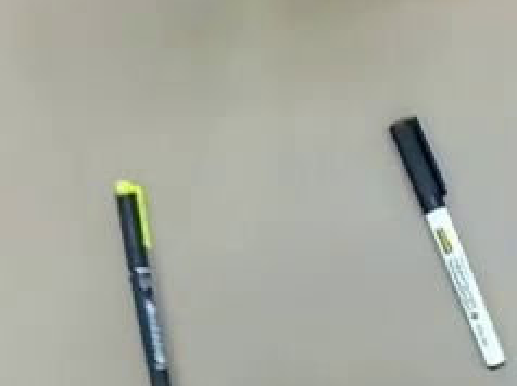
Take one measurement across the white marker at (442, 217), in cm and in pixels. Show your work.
Real span ≈ 13.6 cm
Opposite edges: (402, 119), (502, 364)
Apparent span = √((502 − 402)² + (364 − 119)²) = 265 px
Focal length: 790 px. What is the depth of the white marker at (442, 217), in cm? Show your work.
Depth = focal length × real span / apparent span = 790 × 13.6 / 265 = 40.5 cm
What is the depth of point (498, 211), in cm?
40.2
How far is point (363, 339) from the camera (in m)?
0.40
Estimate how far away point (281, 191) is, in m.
0.41
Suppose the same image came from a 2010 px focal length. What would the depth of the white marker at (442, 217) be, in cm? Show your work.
Depth = focal length × real span / apparent span = 2010 × 13.6 / 265 = 103.2 cm
